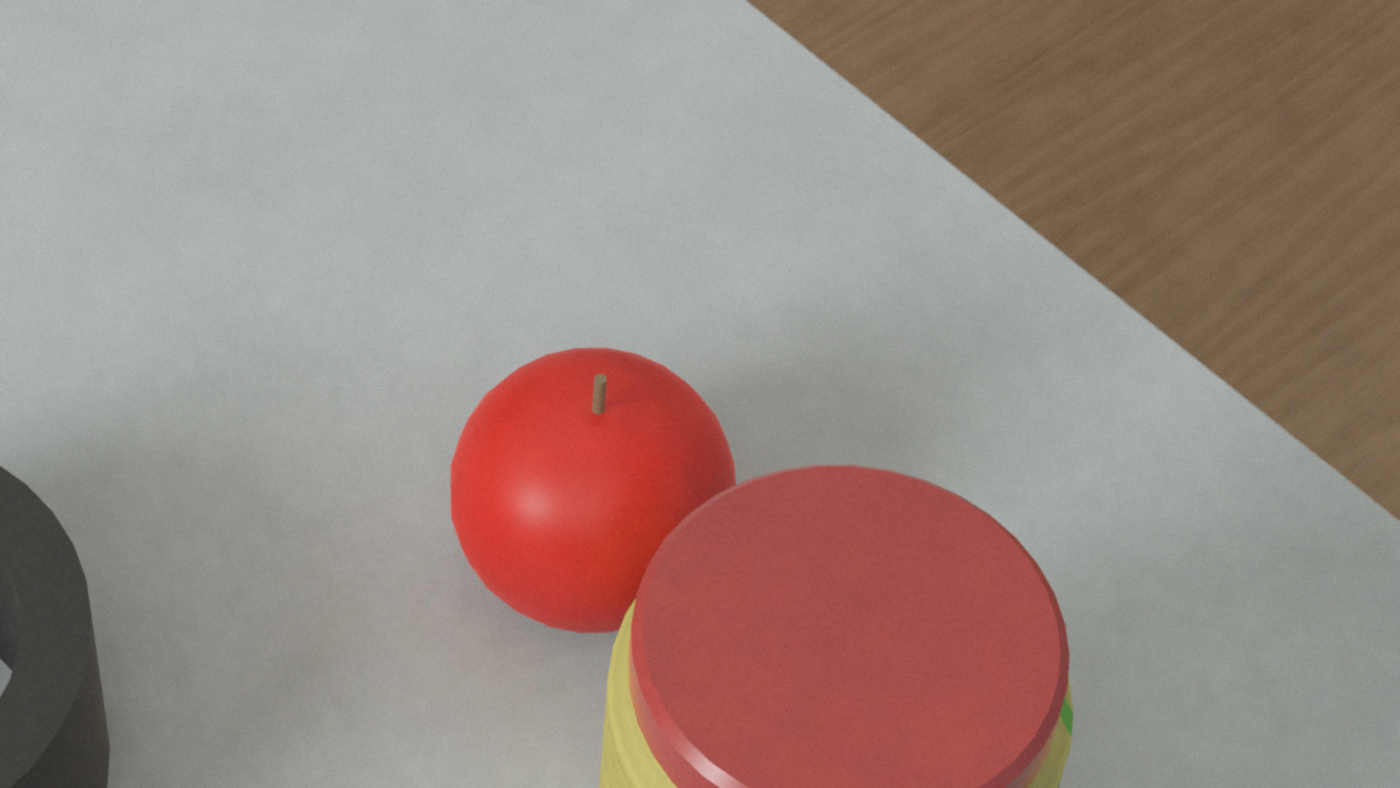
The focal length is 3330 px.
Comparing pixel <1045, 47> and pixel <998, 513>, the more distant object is pixel <1045, 47>.
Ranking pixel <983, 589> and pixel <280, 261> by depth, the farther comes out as pixel <280, 261>.
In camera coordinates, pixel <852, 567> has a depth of 24 inches.
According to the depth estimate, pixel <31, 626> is 25 inches from the camera.
